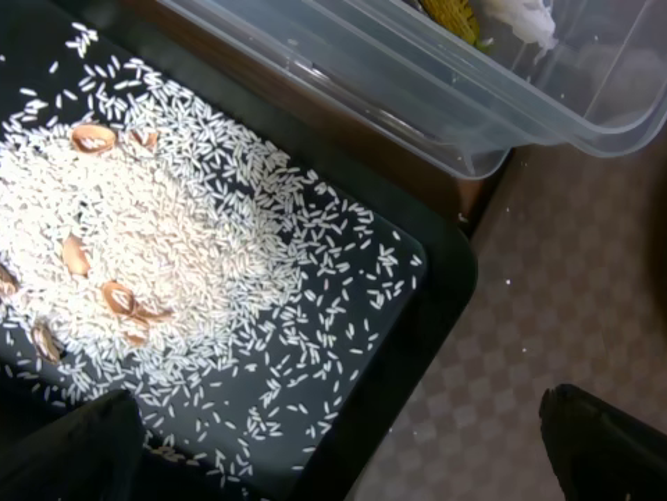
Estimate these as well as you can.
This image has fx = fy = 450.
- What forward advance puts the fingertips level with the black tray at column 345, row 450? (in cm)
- About 9.4 cm.
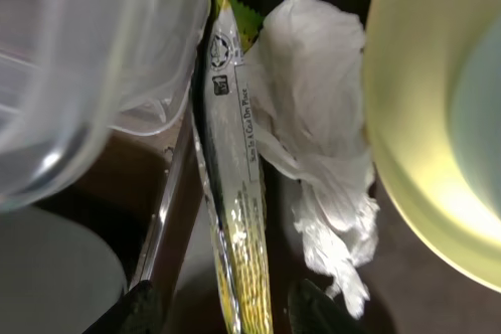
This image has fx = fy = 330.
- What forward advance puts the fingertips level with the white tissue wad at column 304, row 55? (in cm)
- About 4.7 cm.
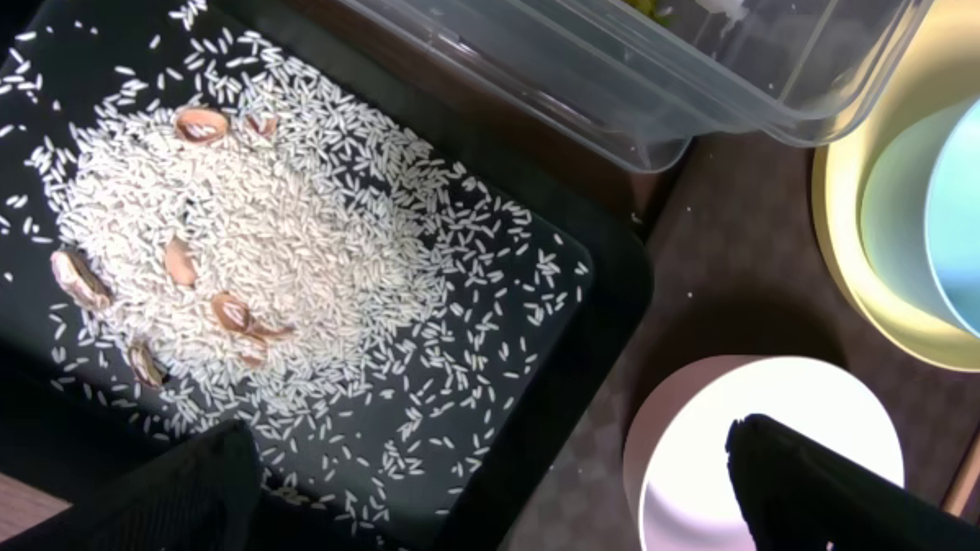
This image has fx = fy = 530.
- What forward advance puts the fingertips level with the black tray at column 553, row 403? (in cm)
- About 11.2 cm.
